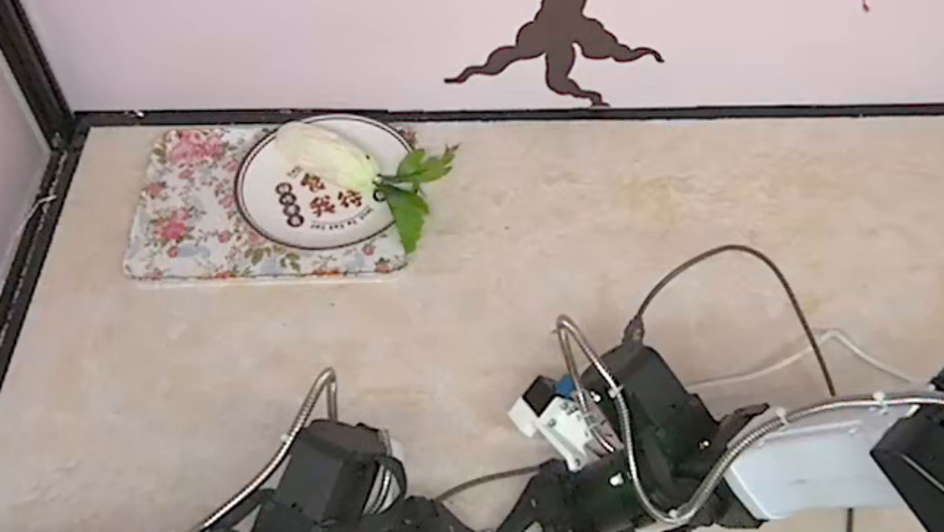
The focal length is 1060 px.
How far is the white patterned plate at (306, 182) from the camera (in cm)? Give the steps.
Actual size ≈ 16.1 cm
Opposite edges: (234, 182), (379, 182)
Size in the image = 379 − 234 = 145 px
Depth = focal length × actual size ÷ size in the image = 1060 × 16.1 ÷ 145 = 117.7 cm
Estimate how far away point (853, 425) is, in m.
0.61
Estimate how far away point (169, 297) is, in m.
1.08
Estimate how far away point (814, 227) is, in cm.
114.2
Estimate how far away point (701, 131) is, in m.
1.21
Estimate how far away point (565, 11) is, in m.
1.19
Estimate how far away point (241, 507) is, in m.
0.71
